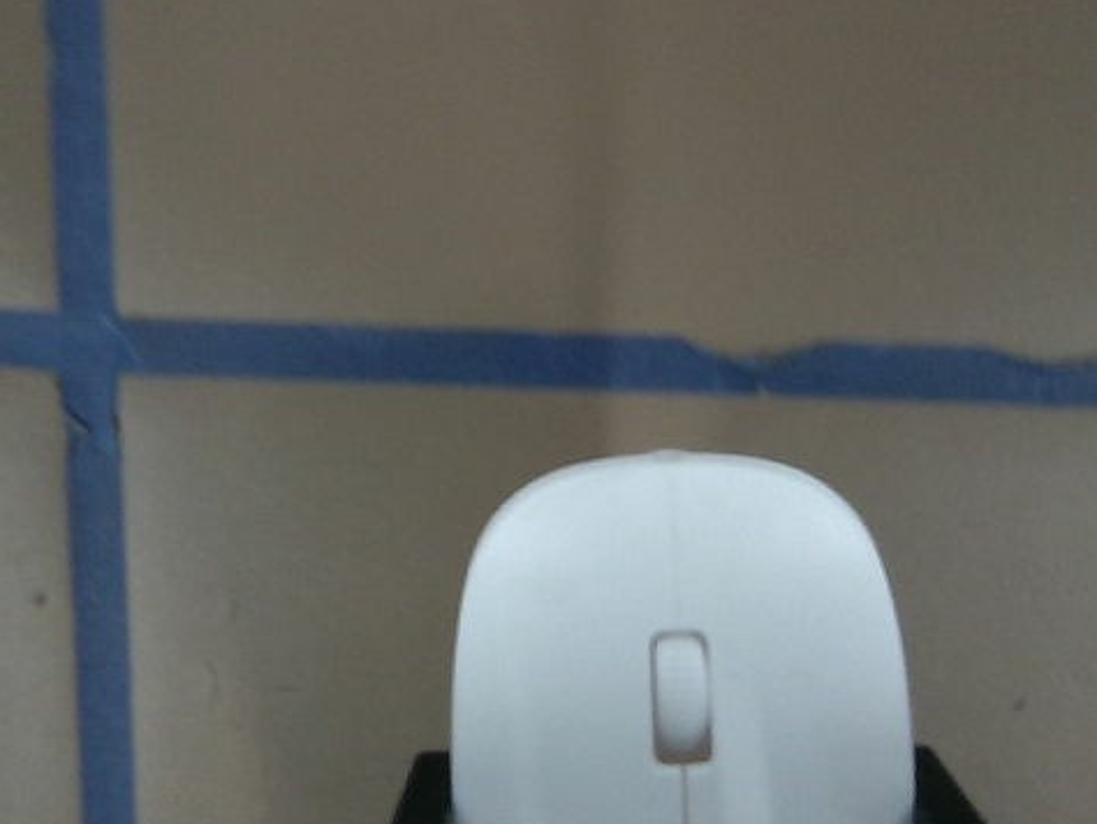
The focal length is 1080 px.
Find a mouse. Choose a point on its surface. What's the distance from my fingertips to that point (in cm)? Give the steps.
Where the fingertips would meet: pixel (671, 801), depth ≈ 16.0 cm
Mouse: pixel (683, 721), depth ≈ 13.7 cm
Forward = object depth - fingertip depth = 13.7 - 16.0 = -2.3 cm
Right of the fingertips ≈ 0.0 cm
Down from the fingertips ≈ -1.9 cm
Total distance = √(forward² + right² + down²) = √((-2.3)² + 0.0² + (-1.9)²) = 3.0 cm
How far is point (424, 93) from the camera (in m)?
0.189
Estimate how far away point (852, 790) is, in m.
0.138
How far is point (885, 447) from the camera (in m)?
0.200
